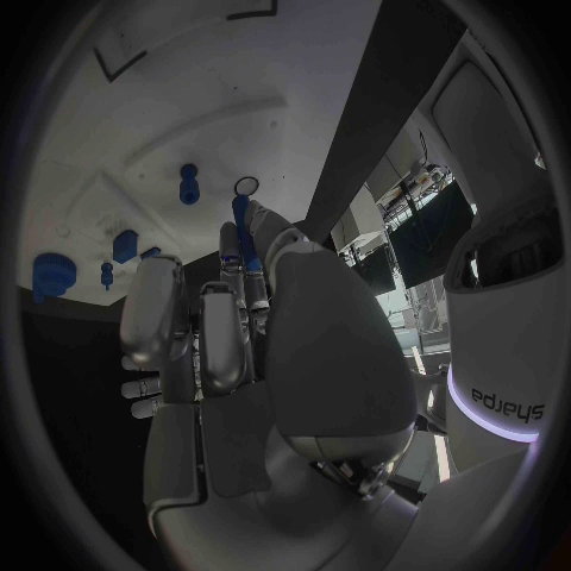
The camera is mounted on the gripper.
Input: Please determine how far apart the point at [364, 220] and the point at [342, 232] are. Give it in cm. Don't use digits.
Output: twenty-four centimetres
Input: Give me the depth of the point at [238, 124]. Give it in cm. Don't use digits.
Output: eight centimetres
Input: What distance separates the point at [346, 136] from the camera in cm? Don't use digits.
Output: twelve centimetres
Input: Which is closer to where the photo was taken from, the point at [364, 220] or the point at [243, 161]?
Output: the point at [243, 161]
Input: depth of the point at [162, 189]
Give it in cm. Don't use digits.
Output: nine centimetres
